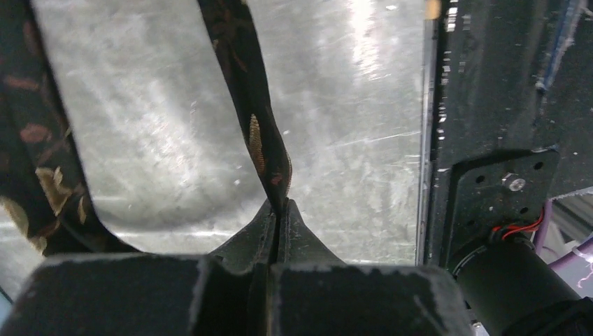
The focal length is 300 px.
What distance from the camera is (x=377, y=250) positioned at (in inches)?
9.49

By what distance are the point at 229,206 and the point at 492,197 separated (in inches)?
7.20

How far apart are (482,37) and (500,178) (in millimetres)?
97

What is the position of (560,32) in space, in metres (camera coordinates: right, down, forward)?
(0.140, -0.072, 0.158)

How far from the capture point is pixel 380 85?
166 millimetres

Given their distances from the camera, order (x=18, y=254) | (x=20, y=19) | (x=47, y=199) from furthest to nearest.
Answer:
(x=18, y=254) → (x=47, y=199) → (x=20, y=19)

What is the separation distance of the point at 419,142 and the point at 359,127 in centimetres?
4.2

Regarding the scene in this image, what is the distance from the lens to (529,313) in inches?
7.36

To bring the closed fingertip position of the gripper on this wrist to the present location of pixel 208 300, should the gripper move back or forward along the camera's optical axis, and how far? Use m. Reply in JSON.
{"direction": "back", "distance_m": 0.113}

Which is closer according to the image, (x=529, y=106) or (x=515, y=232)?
(x=529, y=106)

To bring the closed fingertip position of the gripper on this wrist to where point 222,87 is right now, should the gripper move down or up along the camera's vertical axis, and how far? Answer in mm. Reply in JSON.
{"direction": "up", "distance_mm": 60}

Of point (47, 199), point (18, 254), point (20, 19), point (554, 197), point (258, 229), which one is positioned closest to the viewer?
point (258, 229)

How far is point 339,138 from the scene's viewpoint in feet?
0.59

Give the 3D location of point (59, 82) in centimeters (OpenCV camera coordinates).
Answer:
(-11.3, -4.2, 14.4)

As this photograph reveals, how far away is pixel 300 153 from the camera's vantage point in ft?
0.60

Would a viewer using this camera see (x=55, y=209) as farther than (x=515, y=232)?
No

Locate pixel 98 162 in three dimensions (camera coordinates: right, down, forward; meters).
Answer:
(-0.111, -0.004, 0.169)

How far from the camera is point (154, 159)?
0.17m

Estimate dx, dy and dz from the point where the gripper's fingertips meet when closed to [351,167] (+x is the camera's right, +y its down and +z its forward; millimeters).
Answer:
(42, -19, 44)

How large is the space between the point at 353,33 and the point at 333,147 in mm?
64

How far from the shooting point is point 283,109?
0.17 m

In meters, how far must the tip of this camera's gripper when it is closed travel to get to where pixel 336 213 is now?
0.07

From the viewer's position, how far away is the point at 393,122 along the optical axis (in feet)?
0.59

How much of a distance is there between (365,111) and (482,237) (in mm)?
146

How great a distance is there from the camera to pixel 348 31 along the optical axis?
0.15 m

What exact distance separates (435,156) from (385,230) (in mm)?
68
